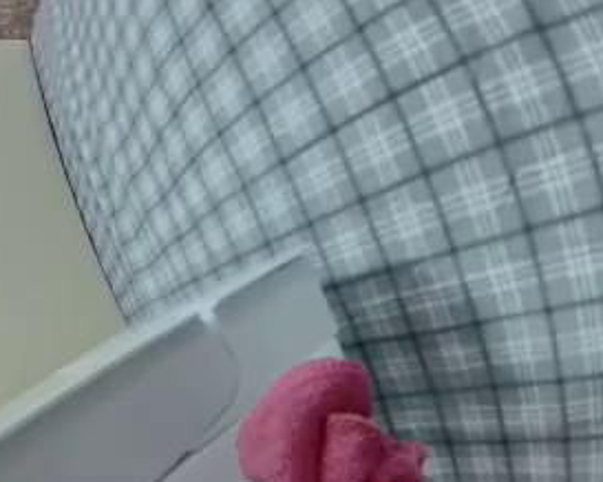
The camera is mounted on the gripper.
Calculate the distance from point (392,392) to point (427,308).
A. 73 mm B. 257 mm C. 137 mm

C

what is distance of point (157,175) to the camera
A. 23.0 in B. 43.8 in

A

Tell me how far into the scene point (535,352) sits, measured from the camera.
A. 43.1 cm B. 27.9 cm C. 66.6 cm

B

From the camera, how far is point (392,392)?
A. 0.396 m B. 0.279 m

A

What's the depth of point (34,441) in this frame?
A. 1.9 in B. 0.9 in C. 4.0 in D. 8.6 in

C

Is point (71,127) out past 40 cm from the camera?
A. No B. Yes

B

